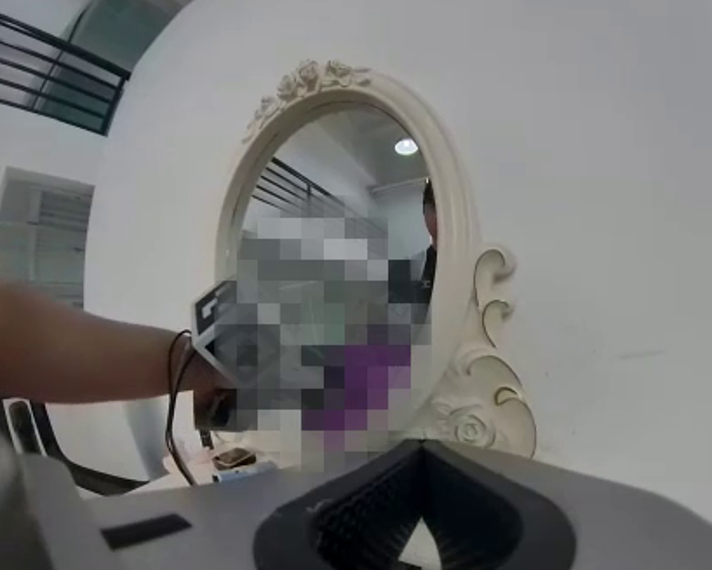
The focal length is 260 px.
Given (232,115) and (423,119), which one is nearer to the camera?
(423,119)

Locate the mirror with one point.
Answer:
[354, 210]

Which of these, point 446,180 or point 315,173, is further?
point 315,173

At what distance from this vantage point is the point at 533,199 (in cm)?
27.0

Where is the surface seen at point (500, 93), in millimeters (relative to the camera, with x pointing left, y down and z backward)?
(-187, -280, -297)

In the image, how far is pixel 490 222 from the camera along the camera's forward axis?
292 millimetres

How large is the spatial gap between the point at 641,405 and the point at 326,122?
684 millimetres

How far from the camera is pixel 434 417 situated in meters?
0.308

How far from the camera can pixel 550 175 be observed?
26.1 centimetres

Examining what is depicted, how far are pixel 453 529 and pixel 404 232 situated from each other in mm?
365

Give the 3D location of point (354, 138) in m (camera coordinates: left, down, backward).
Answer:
(0.011, -0.261, -0.453)

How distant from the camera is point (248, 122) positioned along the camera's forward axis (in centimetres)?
53.6

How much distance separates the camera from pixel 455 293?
0.301 metres

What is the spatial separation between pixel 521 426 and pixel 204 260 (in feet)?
2.129

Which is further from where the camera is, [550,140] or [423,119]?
[423,119]

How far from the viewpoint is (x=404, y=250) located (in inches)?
15.17

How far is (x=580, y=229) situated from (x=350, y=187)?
35.7 centimetres

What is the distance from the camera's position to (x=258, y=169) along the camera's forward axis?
0.565 m
